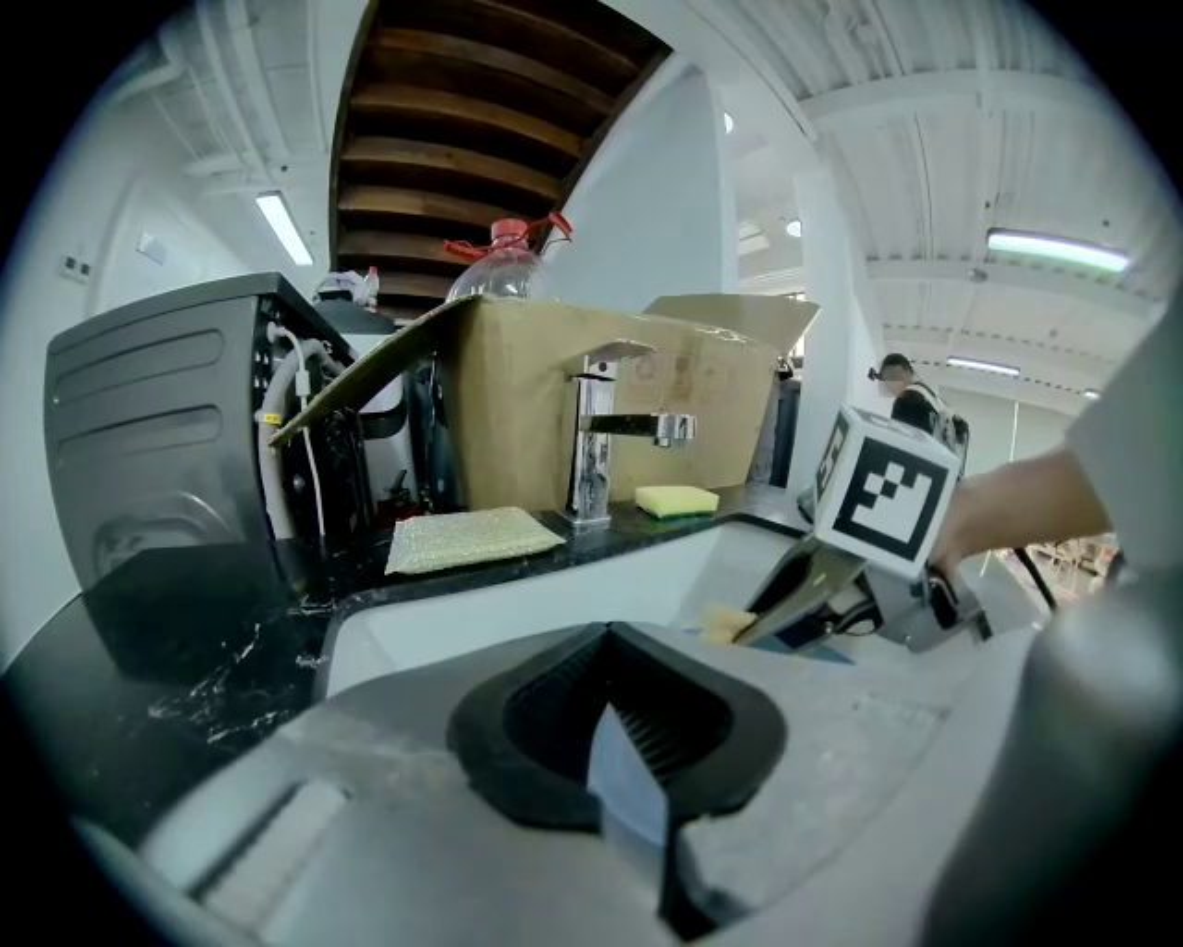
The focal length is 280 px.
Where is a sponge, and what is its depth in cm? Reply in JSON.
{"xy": [658, 502], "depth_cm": 32.1}
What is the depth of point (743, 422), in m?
0.486
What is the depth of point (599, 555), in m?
0.236
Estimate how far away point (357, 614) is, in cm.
13.5
